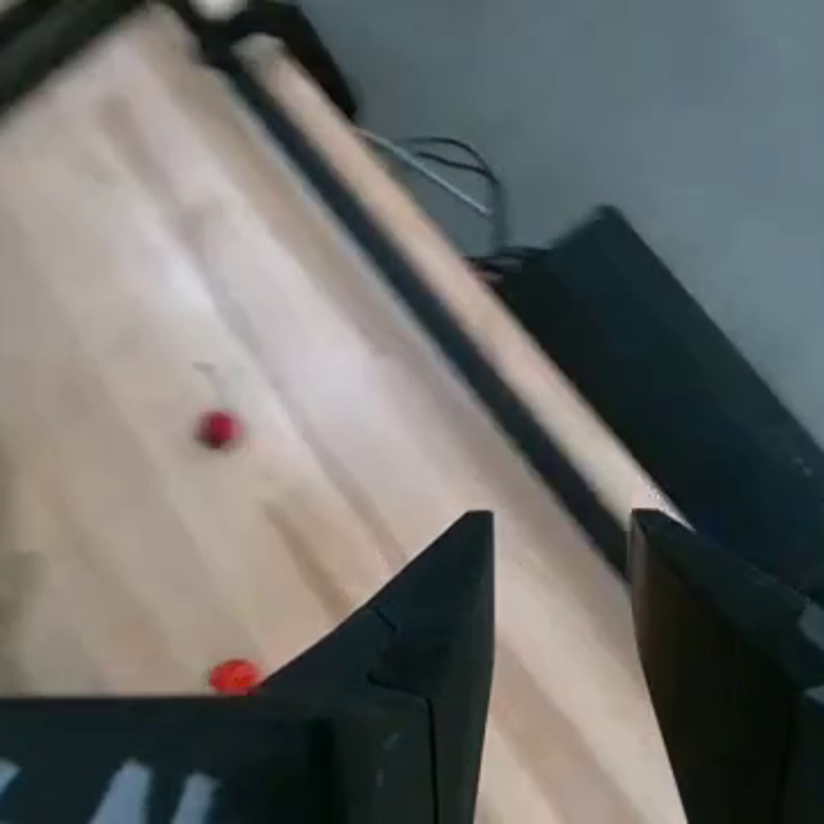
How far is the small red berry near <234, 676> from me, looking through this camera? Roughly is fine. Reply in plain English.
Roughly 16 inches.
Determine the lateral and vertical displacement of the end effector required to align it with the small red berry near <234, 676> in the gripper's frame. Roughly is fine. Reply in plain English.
The gripper should go 6 inches left and 9 inches down.
